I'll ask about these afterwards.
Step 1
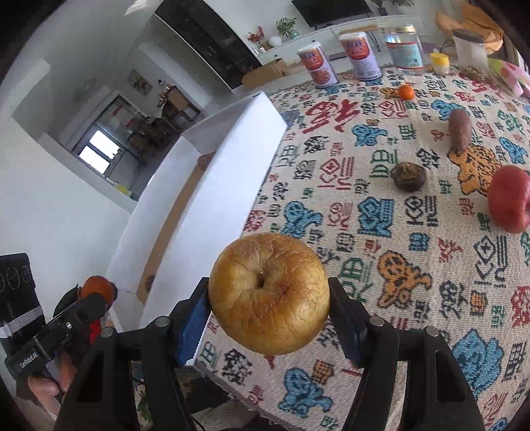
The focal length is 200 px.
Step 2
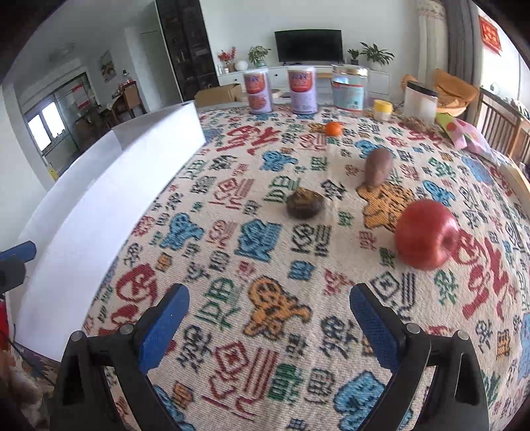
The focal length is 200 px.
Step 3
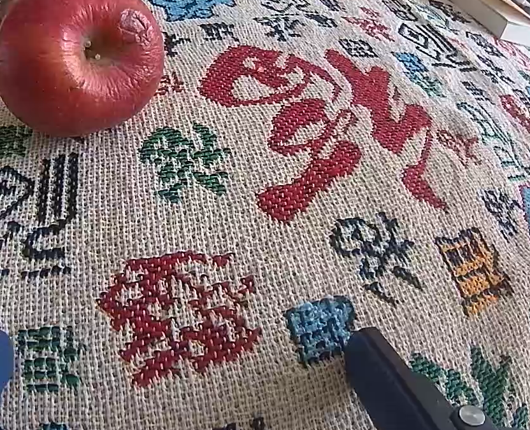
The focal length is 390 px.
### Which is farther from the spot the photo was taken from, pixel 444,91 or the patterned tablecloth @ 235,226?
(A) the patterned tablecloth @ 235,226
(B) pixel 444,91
(B) pixel 444,91

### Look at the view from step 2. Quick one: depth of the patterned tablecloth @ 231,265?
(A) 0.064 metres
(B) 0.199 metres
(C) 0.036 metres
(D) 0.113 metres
(B) 0.199 metres

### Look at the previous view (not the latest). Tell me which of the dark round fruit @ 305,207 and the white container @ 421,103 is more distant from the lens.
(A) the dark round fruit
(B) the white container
(B) the white container

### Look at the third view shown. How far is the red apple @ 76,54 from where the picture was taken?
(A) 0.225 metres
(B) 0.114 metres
(B) 0.114 metres

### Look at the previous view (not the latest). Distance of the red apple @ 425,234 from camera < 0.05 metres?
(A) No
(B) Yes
(A) No

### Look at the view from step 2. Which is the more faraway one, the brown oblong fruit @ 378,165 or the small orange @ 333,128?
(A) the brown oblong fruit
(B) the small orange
(B) the small orange

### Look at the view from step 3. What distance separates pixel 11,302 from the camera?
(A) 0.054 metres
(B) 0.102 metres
(B) 0.102 metres

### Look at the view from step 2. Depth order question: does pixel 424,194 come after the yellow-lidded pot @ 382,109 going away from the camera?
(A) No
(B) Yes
(A) No

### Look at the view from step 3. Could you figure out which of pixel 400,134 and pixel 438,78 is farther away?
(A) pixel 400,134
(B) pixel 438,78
(B) pixel 438,78

